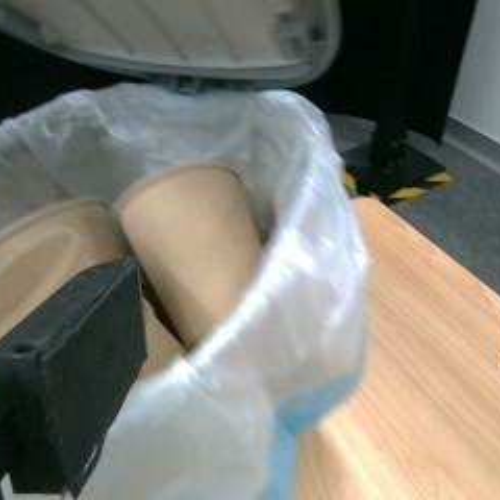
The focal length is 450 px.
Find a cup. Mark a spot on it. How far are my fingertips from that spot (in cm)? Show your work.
Where the fingertips would meet: pixel (322, 276), depth ≈ 11.2 cm
Cup: pixel (182, 213), depth ≈ 22.3 cm
Ahead = object depth − fingertip depth = 22.3 − 11.2 = 11.1 cm
Right of the fingertips ≈ -6.0 cm
Down from the fingertips ≈ -2.4 cm
Total distance = √(ahead² + right² + down²) = √(11.1² + (-6.0)² + (-2.4)²) = 12.8 cm
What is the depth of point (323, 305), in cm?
18.7
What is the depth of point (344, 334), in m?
0.198
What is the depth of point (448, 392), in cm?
38.5
